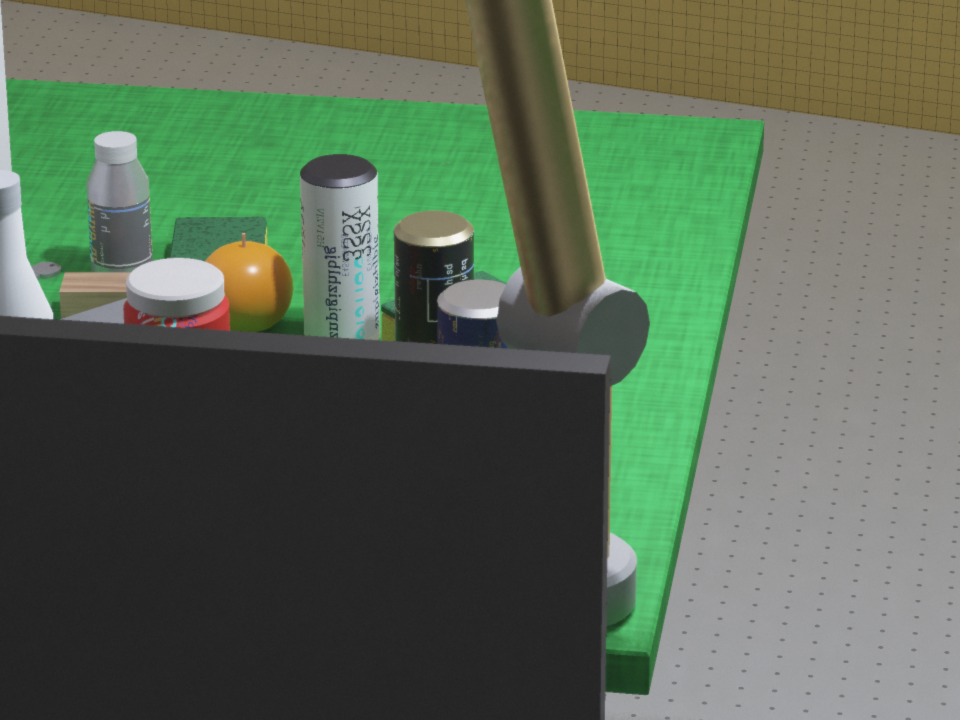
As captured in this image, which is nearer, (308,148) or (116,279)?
(116,279)

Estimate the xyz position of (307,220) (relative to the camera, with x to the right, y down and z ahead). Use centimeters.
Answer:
(-11.8, -9.6, 239.9)

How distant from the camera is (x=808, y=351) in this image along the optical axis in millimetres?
4555

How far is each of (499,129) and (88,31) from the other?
374.7cm

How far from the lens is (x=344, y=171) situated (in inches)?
94.12

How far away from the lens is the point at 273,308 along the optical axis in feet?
8.019

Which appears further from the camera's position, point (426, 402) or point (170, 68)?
point (170, 68)

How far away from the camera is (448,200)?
268.2 cm

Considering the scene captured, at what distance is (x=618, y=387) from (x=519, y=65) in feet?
1.691

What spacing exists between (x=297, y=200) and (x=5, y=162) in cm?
31.0

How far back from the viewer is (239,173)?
273.1cm

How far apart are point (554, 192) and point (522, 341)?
0.112 m

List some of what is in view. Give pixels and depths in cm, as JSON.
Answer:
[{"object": "can", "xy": [340, 247], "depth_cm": 239.6}]

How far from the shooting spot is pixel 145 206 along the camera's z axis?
2.526 m

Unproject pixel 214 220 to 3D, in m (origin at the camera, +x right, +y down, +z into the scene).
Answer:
(-0.197, -0.103, 2.586)

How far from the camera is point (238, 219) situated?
8.488 ft

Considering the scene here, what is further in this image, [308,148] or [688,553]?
[688,553]

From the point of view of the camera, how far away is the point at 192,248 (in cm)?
254.0
